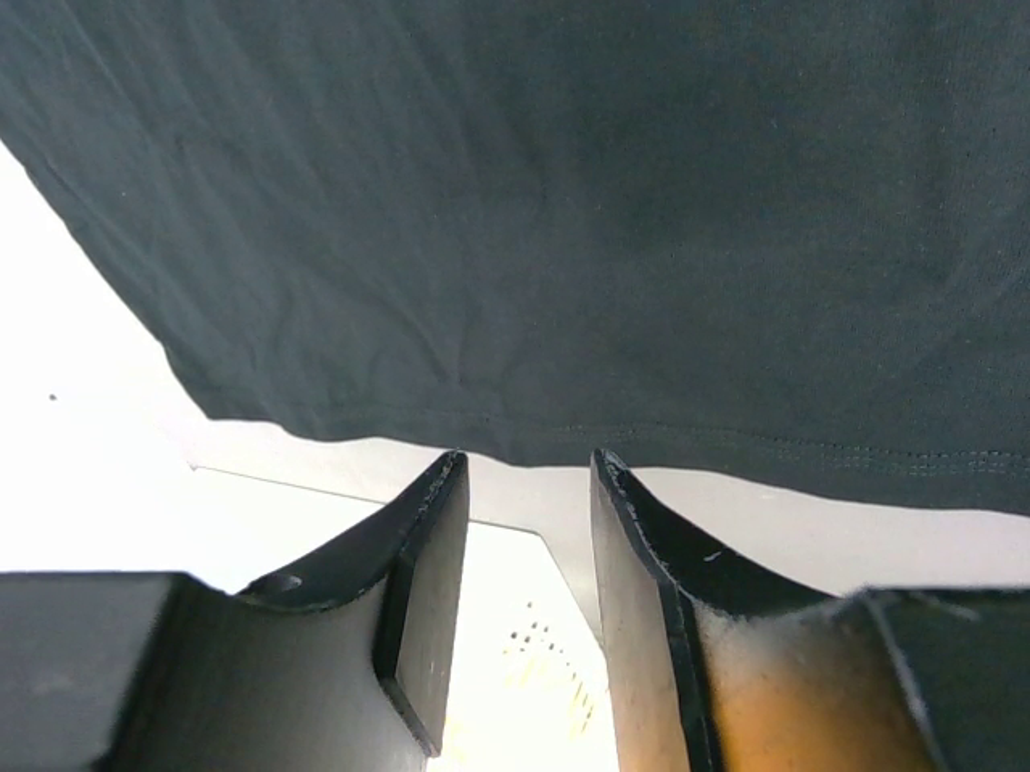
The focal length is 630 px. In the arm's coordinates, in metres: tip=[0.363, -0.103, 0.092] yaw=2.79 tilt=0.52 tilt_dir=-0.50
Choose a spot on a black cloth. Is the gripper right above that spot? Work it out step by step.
Black cloth: pixel (673, 234)
Going straight down, the gripper lands at: (642, 304)
Gap right in the image ~ 0.006 m
Gap up in the image ~ 0.025 m
Image right, in the arm's axes = (cos(yaw), sin(yaw)) = (cos(2.79), sin(2.79)) = (-0.939, 0.344)
Image up, in the arm's axes = (-sin(yaw), cos(yaw)) = (-0.344, -0.939)
Move = gap right * image right + gap up * image up = 0.006 * (-0.939, 0.344) + 0.025 * (-0.344, -0.939) = (-0.014, -0.021) m
Goal = tip + move = (0.363, -0.103) + (-0.014, -0.021) = (0.349, -0.124) m
Distance to move = sqrt((-0.014)**2 + (-0.021)**2) = 0.025 m
Lined up (within 0.02 m)? 0.025 >= 0.02, so no
